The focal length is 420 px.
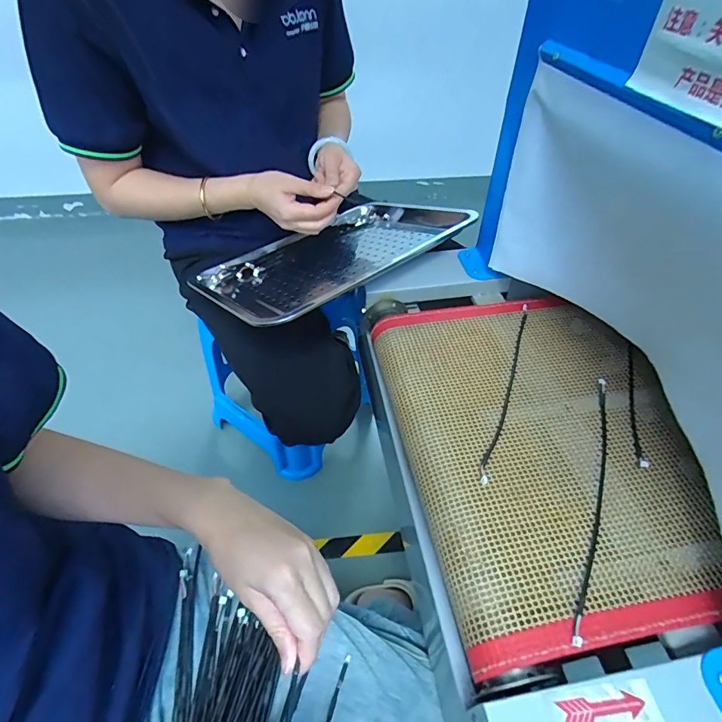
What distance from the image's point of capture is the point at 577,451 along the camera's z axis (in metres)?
0.431

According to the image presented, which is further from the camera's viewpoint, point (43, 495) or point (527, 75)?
point (527, 75)

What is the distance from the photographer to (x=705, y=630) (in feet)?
1.084

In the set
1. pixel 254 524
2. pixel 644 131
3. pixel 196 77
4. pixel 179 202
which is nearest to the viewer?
pixel 254 524

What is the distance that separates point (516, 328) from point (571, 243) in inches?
4.69

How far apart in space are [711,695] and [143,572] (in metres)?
0.447

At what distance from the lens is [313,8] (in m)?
0.675

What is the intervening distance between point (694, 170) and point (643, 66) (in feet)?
0.353

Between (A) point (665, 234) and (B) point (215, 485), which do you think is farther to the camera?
(A) point (665, 234)

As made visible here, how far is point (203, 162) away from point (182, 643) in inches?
23.54

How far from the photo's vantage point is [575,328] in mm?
556

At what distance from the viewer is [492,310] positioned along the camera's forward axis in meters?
0.582

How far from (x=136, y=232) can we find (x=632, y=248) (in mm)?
2207

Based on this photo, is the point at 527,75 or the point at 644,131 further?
the point at 527,75

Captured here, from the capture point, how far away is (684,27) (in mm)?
290

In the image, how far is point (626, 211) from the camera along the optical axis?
40.2 cm

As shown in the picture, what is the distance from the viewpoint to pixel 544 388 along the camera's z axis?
0.488 meters

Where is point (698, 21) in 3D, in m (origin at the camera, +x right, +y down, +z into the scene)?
(0.219, -0.220, 0.274)

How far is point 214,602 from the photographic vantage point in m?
0.393

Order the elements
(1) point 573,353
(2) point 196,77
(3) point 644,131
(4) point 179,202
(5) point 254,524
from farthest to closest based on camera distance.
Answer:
1. (4) point 179,202
2. (2) point 196,77
3. (1) point 573,353
4. (3) point 644,131
5. (5) point 254,524

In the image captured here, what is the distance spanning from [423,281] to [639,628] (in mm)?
443

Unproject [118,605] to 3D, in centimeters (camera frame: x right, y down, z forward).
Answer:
(-19.8, 20.0, 34.5)

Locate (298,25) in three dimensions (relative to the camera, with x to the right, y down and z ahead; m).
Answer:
(-0.096, -0.519, 0.654)
